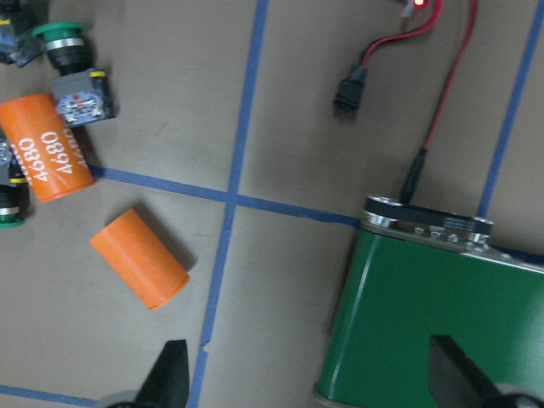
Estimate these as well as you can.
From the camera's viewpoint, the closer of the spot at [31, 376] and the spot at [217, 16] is the spot at [217, 16].
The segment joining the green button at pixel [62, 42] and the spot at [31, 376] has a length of 31 centimetres.
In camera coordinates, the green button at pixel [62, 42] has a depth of 31 centimetres.
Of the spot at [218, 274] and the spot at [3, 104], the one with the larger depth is the spot at [218, 274].
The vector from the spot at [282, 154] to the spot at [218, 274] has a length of 13 centimetres.
